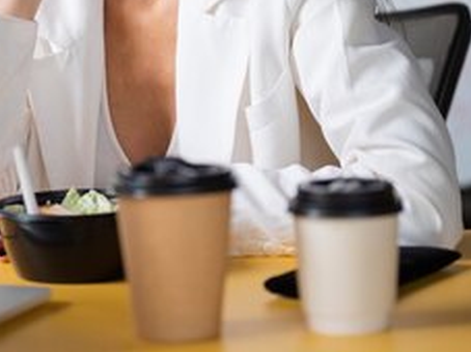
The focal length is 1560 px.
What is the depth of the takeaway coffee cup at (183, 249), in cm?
105.0
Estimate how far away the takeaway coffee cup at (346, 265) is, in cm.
105.6
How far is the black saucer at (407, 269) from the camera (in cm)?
125.4
